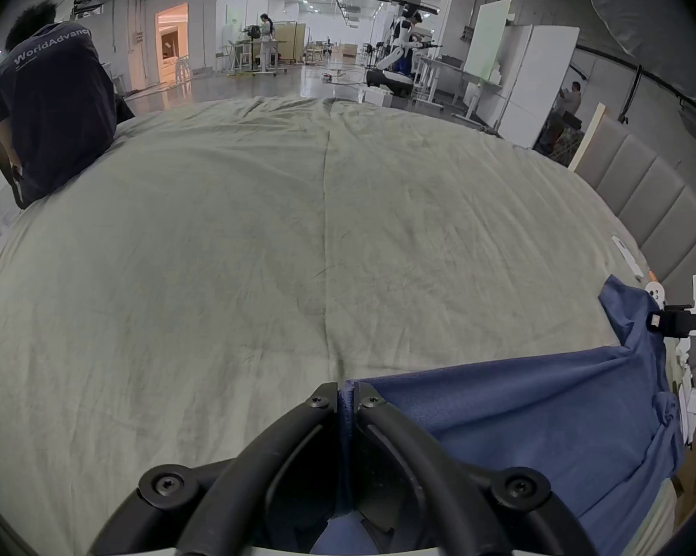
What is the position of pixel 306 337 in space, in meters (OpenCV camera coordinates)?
(-0.031, 0.044, 0.177)

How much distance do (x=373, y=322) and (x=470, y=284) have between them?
0.118 m

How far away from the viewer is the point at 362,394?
0.307 ft

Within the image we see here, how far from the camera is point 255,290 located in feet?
0.641

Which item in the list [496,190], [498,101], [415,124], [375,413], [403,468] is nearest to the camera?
[403,468]

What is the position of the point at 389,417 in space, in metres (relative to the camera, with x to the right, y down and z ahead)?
(0.015, 0.050, 0.078)

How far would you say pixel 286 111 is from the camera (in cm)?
50.3

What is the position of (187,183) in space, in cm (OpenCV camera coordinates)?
(-22.5, -13.4, 28.2)

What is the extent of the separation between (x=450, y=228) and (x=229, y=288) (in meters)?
0.257

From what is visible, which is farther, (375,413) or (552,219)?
(552,219)

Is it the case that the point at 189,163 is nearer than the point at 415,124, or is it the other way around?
the point at 189,163

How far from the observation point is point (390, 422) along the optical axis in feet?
0.245

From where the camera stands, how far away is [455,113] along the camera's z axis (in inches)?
116.41

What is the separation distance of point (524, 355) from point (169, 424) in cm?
30.3

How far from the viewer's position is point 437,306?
0.692ft

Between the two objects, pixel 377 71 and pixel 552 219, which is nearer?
pixel 552 219

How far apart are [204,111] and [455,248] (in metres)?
0.721

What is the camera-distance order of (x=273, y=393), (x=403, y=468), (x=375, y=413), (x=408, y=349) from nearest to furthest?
(x=403, y=468) < (x=375, y=413) < (x=273, y=393) < (x=408, y=349)

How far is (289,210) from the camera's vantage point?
0.263m

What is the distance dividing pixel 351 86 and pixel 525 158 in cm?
372.9

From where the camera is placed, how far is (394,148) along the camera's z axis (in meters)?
0.420

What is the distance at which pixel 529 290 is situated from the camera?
24.4cm
